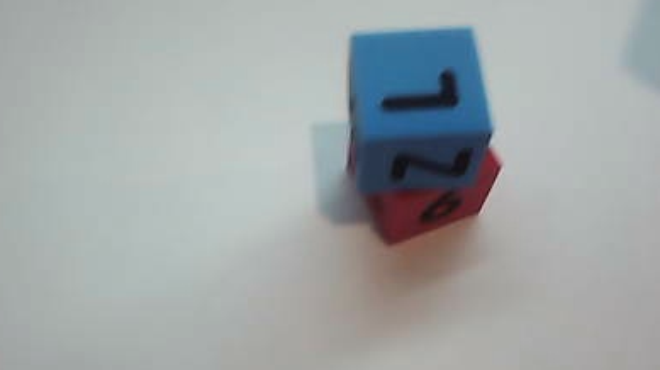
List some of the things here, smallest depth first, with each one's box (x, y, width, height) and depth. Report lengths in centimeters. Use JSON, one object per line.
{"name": "blue cube", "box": [350, 27, 142, 166], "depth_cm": 29.5}
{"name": "red cube", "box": [366, 149, 135, 94], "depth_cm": 34.5}

